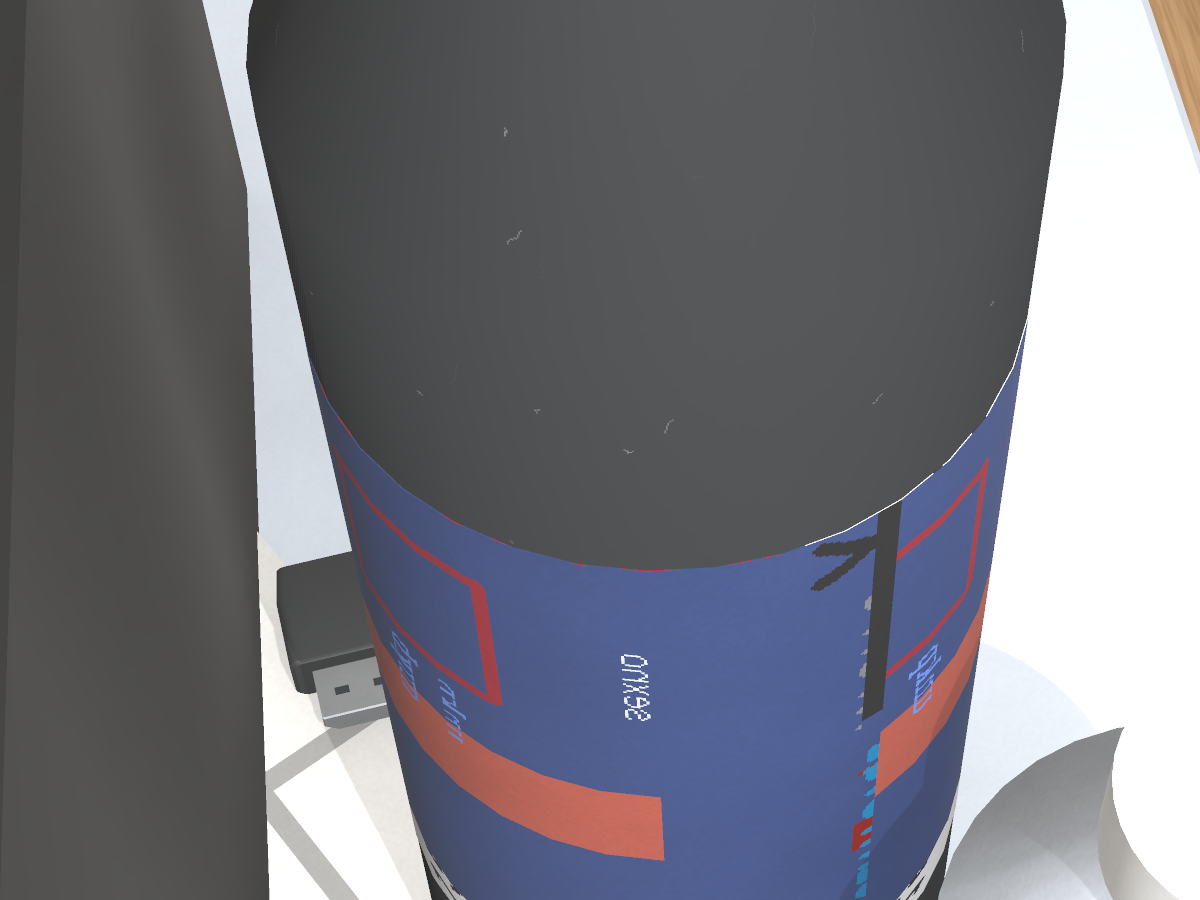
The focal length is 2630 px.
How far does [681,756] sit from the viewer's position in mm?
284

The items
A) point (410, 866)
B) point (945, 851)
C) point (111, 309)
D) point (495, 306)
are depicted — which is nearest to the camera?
point (495, 306)

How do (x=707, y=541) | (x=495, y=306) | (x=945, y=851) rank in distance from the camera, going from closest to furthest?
(x=495, y=306) < (x=707, y=541) < (x=945, y=851)

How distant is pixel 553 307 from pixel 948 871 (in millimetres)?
104

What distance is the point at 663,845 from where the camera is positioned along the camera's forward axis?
0.990 ft

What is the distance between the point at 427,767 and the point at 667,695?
2.15 inches

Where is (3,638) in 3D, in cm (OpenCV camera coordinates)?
(-5.2, 1.7, 23.1)

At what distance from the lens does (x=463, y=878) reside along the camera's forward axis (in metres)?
0.338

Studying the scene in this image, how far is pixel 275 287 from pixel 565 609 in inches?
8.63

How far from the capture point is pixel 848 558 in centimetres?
25.9

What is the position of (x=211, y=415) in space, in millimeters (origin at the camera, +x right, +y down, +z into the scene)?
(-58, -5, 393)

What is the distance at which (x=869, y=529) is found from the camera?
0.843ft

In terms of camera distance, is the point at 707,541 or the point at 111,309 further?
the point at 111,309

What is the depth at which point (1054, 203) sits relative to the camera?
472 millimetres

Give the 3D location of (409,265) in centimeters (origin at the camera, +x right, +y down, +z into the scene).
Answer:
(-1.6, -1.6, 22.7)

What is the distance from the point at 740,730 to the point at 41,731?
3.03 inches

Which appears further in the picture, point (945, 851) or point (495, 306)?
point (945, 851)

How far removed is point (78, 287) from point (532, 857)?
8.7cm

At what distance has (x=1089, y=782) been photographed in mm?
282

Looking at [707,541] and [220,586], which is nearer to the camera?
[707,541]

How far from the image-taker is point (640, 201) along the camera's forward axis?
216 millimetres

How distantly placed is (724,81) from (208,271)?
0.210 metres

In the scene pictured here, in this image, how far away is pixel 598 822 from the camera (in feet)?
0.982
